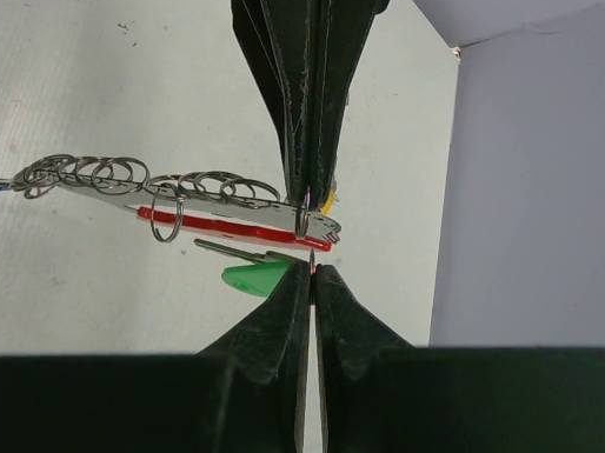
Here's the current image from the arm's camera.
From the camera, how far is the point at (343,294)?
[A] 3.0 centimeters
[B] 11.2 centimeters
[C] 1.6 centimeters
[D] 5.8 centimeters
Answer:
B
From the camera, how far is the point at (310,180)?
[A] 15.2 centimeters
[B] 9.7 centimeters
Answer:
A
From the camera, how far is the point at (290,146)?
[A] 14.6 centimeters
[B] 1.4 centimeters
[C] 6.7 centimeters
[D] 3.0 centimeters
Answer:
A
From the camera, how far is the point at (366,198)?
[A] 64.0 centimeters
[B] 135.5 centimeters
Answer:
A
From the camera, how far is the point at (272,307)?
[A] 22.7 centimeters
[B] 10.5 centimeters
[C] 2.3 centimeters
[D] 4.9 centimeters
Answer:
B
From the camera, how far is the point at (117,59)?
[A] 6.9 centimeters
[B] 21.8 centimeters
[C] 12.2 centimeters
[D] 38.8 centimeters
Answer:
D
